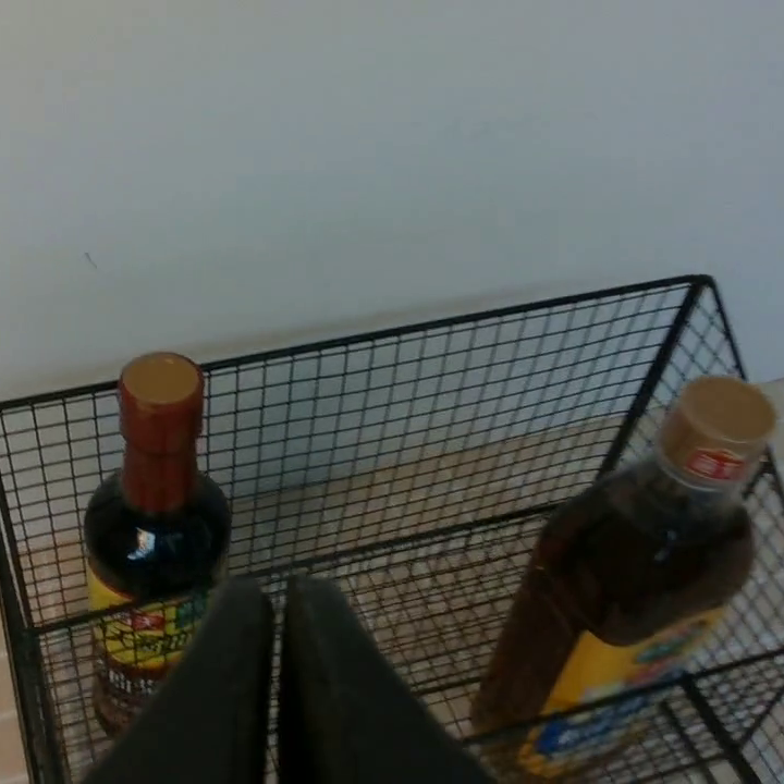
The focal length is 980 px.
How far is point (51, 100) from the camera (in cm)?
41.1
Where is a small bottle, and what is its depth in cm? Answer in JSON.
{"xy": [159, 507], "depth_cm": 37.9}
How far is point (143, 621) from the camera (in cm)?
40.8
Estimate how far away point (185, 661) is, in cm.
9.3
